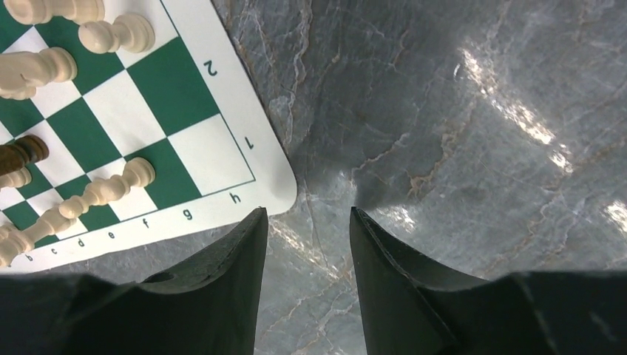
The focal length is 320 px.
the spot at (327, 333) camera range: 207 millimetres
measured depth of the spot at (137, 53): 142 millimetres
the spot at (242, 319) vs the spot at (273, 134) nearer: the spot at (242, 319)
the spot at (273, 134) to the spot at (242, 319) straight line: 84 millimetres
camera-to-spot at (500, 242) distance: 144 millimetres
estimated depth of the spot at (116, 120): 171 millimetres
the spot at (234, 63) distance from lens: 139 millimetres
